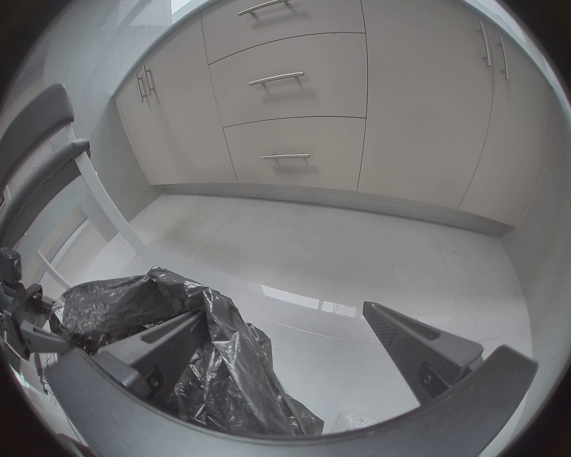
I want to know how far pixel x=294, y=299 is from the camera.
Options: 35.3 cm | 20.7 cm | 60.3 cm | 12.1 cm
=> 35.3 cm
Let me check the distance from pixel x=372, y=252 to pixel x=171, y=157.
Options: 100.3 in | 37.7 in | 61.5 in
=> 37.7 in
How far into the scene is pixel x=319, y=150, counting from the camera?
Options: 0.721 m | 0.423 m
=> 0.423 m
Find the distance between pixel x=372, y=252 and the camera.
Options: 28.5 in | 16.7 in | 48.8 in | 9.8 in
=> 16.7 in
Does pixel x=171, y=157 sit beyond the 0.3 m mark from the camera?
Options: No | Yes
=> Yes
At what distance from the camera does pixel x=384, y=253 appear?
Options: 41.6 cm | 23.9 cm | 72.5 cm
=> 41.6 cm
